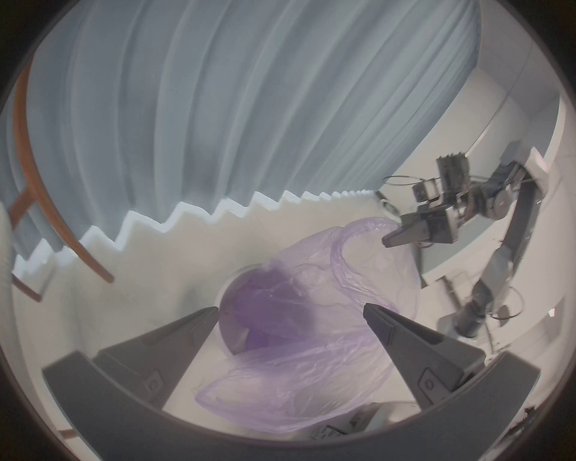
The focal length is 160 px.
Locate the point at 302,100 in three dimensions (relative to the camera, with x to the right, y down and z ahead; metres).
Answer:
(0.057, -0.519, 0.505)

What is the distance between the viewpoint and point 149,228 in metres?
0.46

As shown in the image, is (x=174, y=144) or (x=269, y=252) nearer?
(x=174, y=144)

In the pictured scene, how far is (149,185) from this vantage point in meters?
0.36

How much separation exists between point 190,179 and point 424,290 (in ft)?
6.42

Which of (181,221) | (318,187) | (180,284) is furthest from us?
(318,187)

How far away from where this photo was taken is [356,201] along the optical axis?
4.990 feet

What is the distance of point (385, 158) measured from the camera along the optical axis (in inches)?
52.66

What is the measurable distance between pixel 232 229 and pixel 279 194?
0.33 metres

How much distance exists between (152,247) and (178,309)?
0.24 metres

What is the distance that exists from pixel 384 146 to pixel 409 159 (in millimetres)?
1134

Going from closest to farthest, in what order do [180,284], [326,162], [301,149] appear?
[180,284] → [301,149] → [326,162]

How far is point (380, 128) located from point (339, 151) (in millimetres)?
390

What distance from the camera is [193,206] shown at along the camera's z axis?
1.997 feet

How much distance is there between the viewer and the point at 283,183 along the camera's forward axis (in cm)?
77.8

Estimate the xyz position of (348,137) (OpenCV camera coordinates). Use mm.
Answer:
(344, -537, 779)

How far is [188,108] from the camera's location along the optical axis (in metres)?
0.32

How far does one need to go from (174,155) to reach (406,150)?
221.1 cm

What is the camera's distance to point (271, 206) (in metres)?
0.86

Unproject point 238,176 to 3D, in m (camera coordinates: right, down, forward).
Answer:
(-0.211, -0.226, 0.617)

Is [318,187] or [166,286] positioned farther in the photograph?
[318,187]

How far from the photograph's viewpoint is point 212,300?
0.44 m
